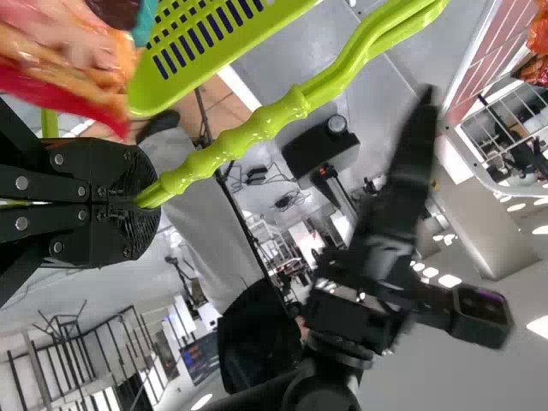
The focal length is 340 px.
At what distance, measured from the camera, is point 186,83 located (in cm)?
37.9

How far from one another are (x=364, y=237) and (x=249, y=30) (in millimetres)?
254

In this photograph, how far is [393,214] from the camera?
0.26 meters

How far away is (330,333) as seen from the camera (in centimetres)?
30.6

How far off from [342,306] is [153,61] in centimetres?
32.9

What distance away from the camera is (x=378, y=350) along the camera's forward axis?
30.4cm

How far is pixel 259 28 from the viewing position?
35.9 centimetres

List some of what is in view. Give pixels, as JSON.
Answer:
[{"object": "green handle", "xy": [258, 132]}]

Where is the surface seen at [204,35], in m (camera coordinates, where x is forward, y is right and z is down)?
(0.370, -0.076, -0.185)

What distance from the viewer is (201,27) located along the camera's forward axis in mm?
368

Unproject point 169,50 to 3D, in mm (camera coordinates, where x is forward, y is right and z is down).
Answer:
(375, -117, -170)

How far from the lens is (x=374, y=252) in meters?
0.27

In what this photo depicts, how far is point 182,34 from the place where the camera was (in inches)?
14.59
